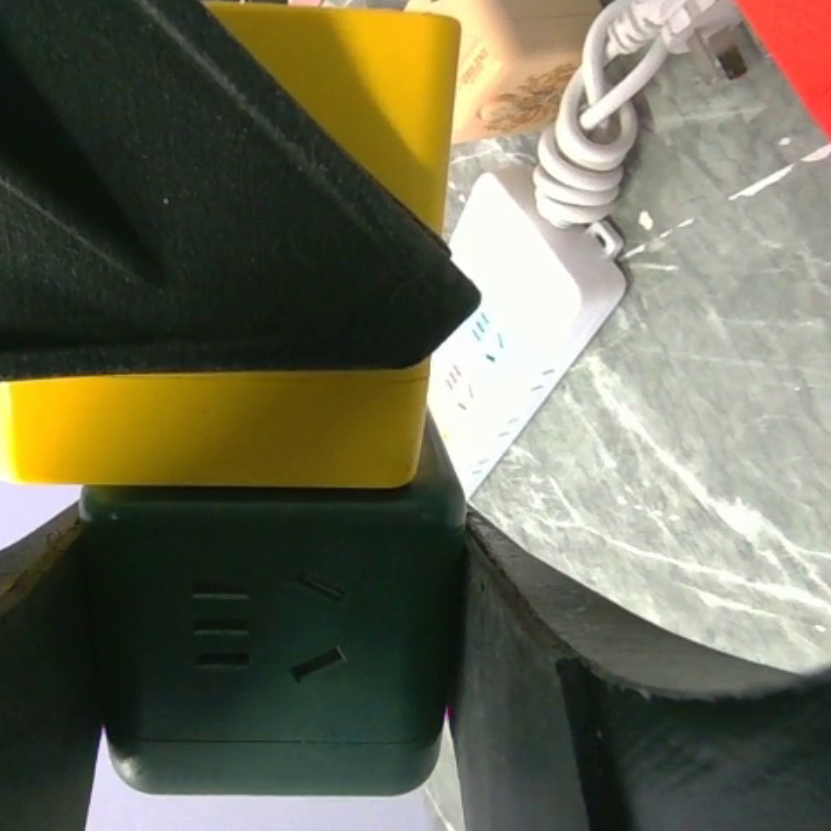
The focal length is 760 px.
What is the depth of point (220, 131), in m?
0.073
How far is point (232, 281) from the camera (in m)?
0.080
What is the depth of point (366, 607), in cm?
11.0
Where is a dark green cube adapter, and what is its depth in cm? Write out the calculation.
Position in the image: (274, 594)
Endpoints: (95, 648), (458, 604)
Size in the image = sqrt((458 - 95)^2 + (648 - 604)^2) = 366 px
Physical size ≈ 5.6 cm
Depth = focal length * physical size / size in the image = 760 * 5.6 / 366 = 11.6 cm
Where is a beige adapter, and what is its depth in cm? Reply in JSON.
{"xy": [521, 28], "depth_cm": 26.3}
